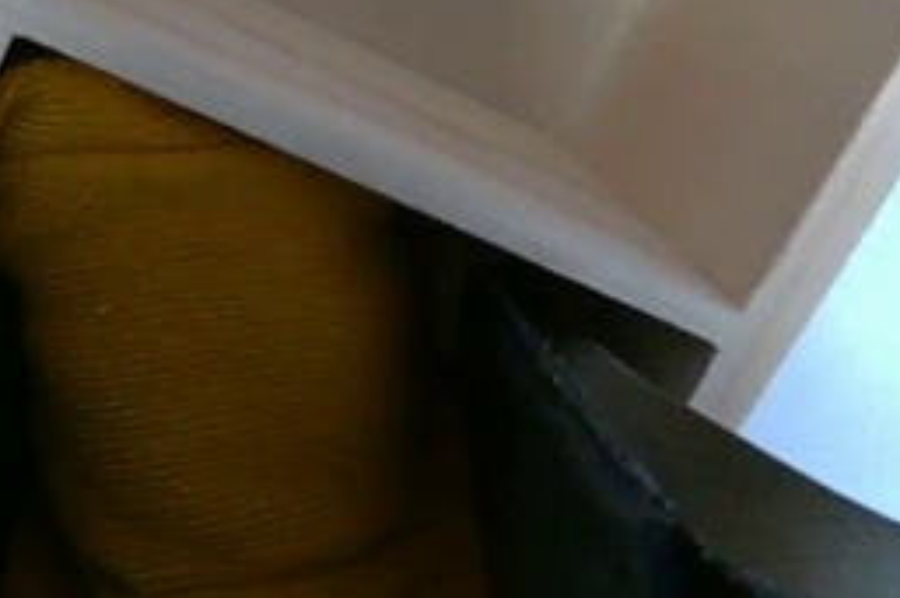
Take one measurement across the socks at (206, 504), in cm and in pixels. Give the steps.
Physical span ≈ 4.3 cm
Opposite edges: (25, 514), (469, 491)
Span in pixels = √((469 - 25)² + (514 - 491)²) = 445 px
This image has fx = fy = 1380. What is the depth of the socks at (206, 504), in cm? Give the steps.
Depth = focal length × physical span / span in pixels = 1380 × 4.3 / 445 = 13.3 cm
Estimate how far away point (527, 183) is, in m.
0.13
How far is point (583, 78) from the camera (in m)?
0.17
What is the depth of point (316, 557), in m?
0.12
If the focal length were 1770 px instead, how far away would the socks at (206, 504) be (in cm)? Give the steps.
Depth = focal length × physical span / span in pixels = 1770 × 4.3 / 445 = 17.1 cm
